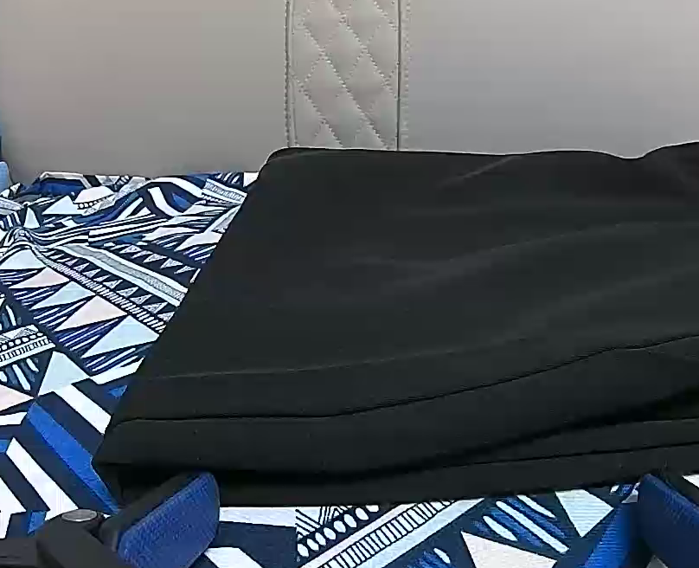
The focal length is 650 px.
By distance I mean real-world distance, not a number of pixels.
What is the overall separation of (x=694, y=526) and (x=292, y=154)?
27.7 centimetres

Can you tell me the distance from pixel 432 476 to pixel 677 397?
0.220 ft

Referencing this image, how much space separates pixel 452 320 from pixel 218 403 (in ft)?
0.24

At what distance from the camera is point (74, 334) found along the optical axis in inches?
9.51

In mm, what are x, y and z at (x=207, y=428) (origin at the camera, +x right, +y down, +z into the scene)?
(-34, 34, 149)

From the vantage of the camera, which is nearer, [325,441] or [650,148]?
[325,441]

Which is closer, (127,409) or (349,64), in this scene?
(127,409)

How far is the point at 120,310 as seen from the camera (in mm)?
260

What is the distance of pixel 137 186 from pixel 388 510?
385 mm

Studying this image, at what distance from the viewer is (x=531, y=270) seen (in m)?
0.21

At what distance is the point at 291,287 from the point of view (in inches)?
8.66

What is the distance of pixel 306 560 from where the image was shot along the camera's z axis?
13.6 centimetres

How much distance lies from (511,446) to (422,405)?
24mm

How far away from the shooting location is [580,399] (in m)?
0.15

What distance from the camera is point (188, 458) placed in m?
0.15

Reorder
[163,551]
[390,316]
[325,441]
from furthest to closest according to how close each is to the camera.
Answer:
[390,316]
[325,441]
[163,551]

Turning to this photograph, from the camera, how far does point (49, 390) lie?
0.21 m

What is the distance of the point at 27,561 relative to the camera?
8.4cm

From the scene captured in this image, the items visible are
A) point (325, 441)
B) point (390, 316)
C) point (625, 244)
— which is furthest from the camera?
point (625, 244)

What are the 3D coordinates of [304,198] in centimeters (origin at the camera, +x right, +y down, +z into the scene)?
(-2.1, -3.8, 28.6)

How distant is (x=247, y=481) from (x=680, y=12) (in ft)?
1.62

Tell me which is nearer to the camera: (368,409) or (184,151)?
(368,409)

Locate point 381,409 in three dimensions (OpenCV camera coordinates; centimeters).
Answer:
(0.7, 2.9, 14.8)
